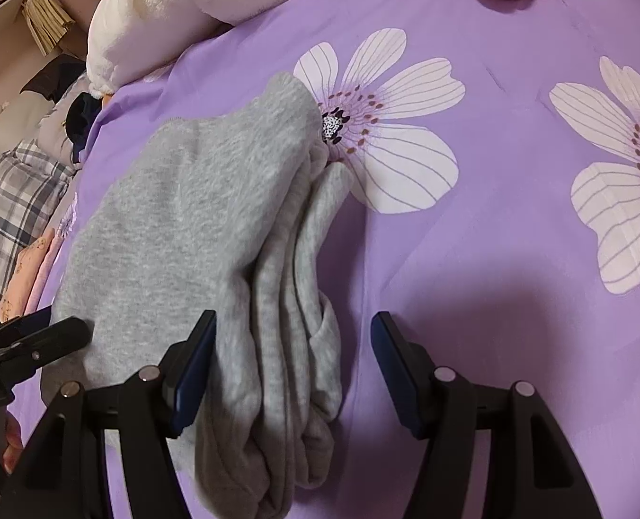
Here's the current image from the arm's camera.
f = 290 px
Operator: Which one is less deep in the scene, point (151,262) or point (204,378)?
Robot: point (204,378)
Operator: Which one is less deep in the scene, the grey garment @ (184,228) or point (368,158)?
Robot: grey garment @ (184,228)
Operator: Which one is less deep in the scene, point (315,336) or point (178,142)?
Robot: point (315,336)
Operator: What distance separates point (84,291) from the camera? (Unit: centimetres) Just the number.
Robot: 12.8
Operator: Estimate, in the real 3D scene, the distance from the grey garment @ (184,228) to point (151,262). (Unit: centimetres) Just the number.
Robot: 2.7
Operator: What distance separates point (465,169) from the camera? (Unit: centimetres) Just the number.
Robot: 14.3
Operator: Estimate, in the real 3D scene, the distance from point (84,291) to point (465,169). (Unit: centimetres) Just the number.
Robot: 23.2
